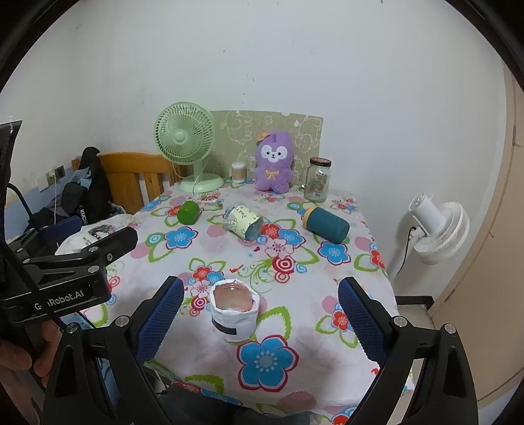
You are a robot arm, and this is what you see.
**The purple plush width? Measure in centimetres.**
12.4 centimetres

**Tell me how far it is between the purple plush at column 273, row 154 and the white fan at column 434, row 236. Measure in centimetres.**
About 69.2 centimetres apart.

